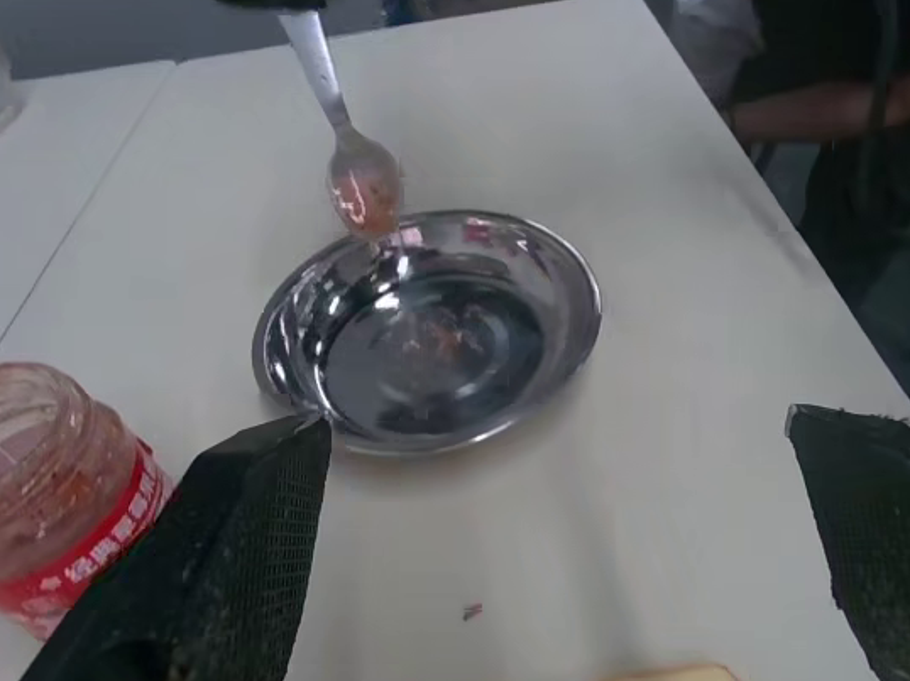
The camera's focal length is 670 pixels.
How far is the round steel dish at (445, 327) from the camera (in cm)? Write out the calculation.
True size ≈ 13.5 cm
Edges: (267, 392), (592, 275)
Size in the image = √((592 - 267)² + (392 - 275)²) = 345 px
Distance from the camera = focal length · true size / size in the image = 670 · 13.5 / 345 = 26.2 cm
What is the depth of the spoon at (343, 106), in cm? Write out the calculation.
True size ≈ 8.0 cm
Edges: (316, 12), (380, 235)
Size in the image = √((380 - 316)² + (235 - 12)²) = 232 px
Distance from the camera = focal length · true size / size in the image = 670 · 8.0 / 232 = 23.1 cm
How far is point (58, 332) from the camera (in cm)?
32.4
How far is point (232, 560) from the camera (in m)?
0.06
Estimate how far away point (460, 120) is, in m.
0.43
